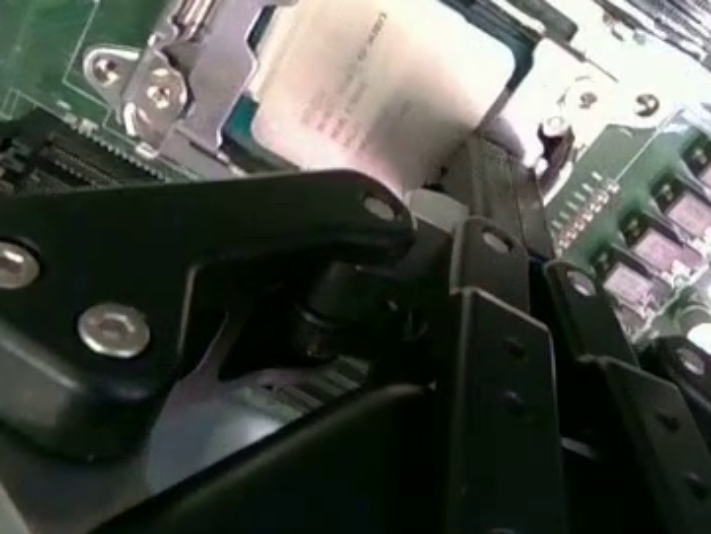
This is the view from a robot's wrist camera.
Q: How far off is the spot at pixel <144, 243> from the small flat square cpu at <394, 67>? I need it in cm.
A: Roughly 7.6 cm.
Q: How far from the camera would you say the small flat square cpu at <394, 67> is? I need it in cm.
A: Roughly 14.6 cm.
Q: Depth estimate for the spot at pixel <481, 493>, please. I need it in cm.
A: Roughly 6.9 cm.
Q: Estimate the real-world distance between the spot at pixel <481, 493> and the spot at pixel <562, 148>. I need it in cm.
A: Roughly 10.1 cm.
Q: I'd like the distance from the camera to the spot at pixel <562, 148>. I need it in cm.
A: Roughly 15.5 cm.
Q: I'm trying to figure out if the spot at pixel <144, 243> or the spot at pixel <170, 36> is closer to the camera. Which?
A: The spot at pixel <144, 243>.
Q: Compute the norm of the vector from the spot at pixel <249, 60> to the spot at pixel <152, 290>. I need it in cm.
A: Roughly 8.1 cm.
